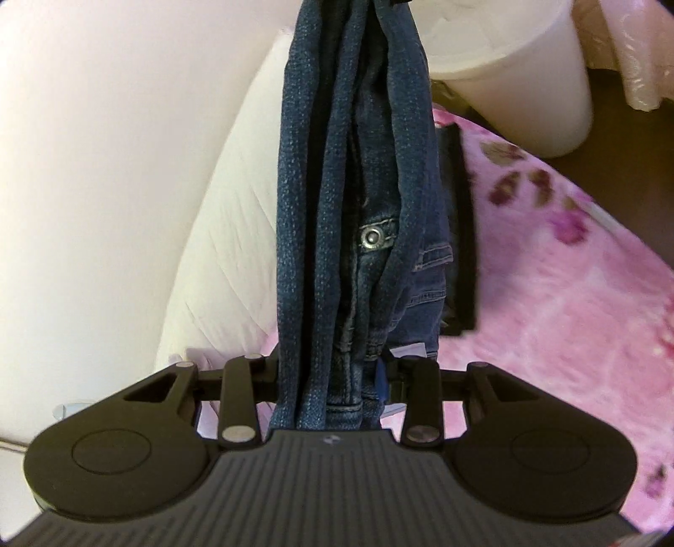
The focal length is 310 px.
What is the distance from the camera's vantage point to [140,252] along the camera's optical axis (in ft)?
2.57

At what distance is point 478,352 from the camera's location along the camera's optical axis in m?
0.39

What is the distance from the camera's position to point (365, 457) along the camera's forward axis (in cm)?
5.6

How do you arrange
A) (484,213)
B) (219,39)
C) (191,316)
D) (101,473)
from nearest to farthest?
(101,473) < (484,213) < (219,39) < (191,316)

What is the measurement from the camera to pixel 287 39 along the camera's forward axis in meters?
0.58

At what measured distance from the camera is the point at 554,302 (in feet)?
1.02

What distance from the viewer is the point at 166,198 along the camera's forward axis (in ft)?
2.38

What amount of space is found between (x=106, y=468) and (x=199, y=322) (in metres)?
0.82

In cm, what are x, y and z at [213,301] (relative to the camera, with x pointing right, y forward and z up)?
(-30.8, 75.9, -6.0)

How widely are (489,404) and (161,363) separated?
42.77 inches

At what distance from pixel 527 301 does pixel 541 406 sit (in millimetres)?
336

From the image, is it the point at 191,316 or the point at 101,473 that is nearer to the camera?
the point at 101,473

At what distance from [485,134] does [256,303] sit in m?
0.63

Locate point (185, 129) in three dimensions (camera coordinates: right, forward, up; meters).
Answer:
(-0.362, 0.639, 0.359)

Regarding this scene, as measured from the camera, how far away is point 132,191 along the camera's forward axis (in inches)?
26.63

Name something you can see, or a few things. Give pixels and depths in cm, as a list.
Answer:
- white round bin [518, 72]: 39.5 cm
- metal button [372, 238]: 10.3 cm
- pink rose-patterned bedspread [560, 320]: 30.2 cm
- dark folded garment [459, 236]: 43.2 cm

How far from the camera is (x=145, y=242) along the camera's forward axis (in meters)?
0.77

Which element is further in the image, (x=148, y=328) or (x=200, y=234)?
(x=148, y=328)
